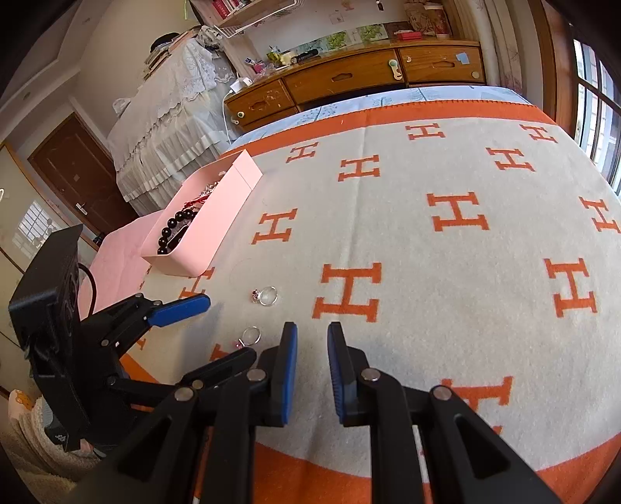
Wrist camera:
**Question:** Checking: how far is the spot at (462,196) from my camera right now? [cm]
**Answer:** 16.6

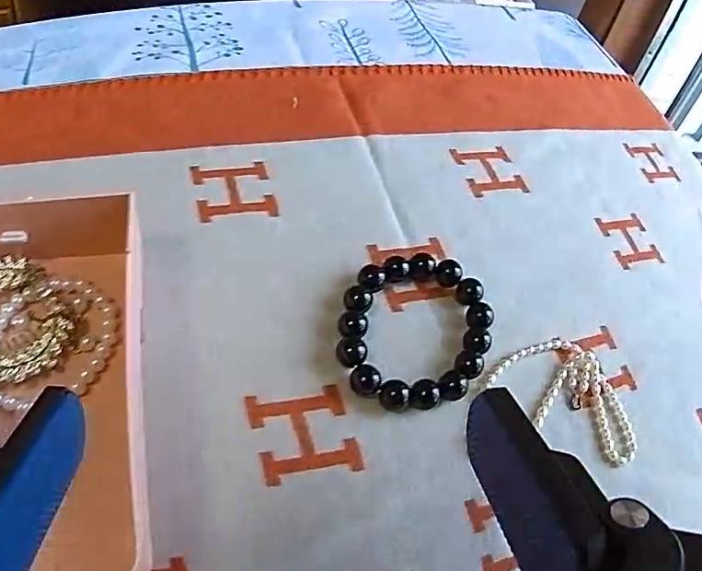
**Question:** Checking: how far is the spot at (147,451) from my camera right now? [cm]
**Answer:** 23.4

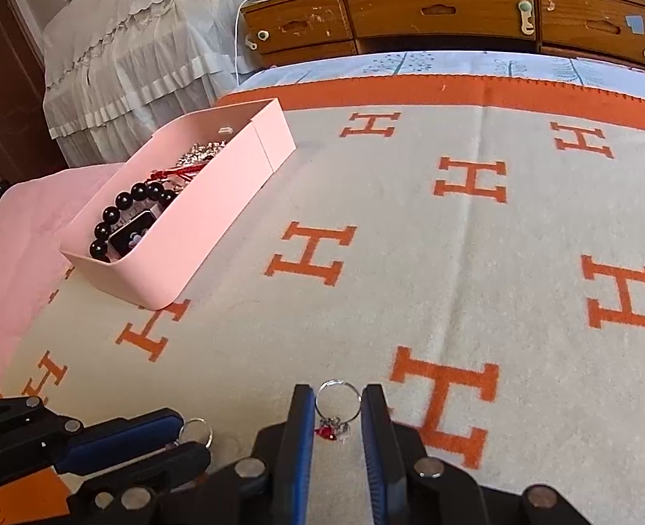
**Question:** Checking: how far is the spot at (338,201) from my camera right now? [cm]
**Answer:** 24.1

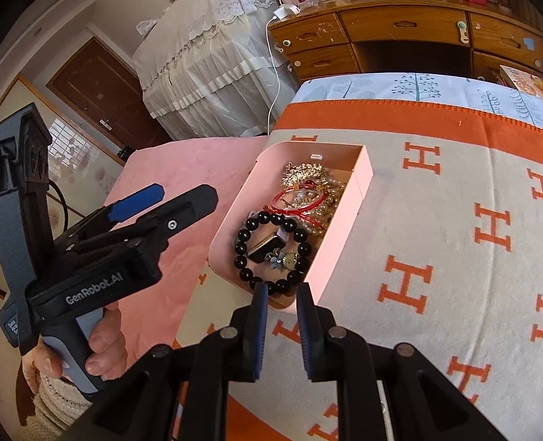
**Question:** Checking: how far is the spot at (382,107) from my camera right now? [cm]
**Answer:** 27.6

